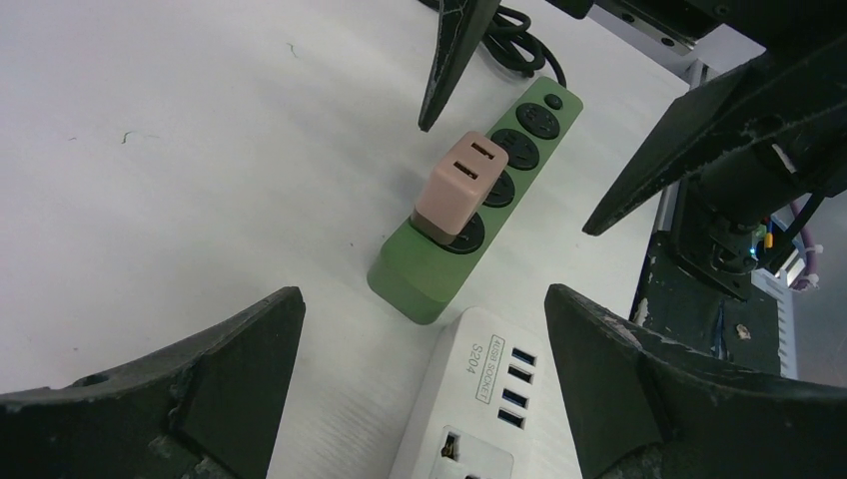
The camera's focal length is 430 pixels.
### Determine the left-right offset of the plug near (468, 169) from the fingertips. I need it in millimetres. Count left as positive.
-20

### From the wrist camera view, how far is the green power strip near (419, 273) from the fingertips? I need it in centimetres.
6.8

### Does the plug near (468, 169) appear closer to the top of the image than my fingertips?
Yes.

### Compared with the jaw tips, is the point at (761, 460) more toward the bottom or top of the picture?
Bottom.

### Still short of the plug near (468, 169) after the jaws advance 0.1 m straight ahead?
No.

